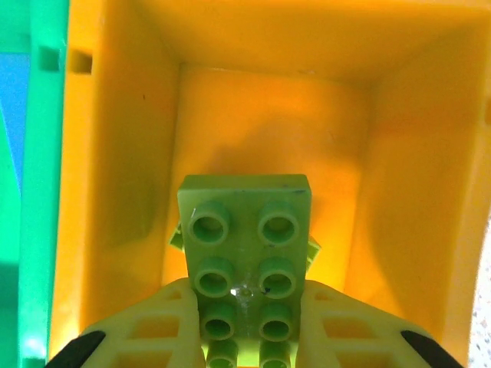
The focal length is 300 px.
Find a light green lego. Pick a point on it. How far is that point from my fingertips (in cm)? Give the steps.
Where the fingertips would meet: at (251, 298), depth ≈ 9.3 cm
Light green lego: at (244, 224), depth ≈ 7.2 cm
Ahead = object depth - fingertip depth = 7.2 - 9.3 = -2.1 cm
Right of the fingertips ≈ -0.2 cm
Down from the fingertips ≈ -2.6 cm
Total distance = √(ahead² + right² + down²) = √((-2.1)² + (-0.2)² + (-2.6)²) = 3.3 cm
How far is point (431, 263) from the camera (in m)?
0.10
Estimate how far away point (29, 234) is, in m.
0.09
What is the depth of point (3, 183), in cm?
16.1
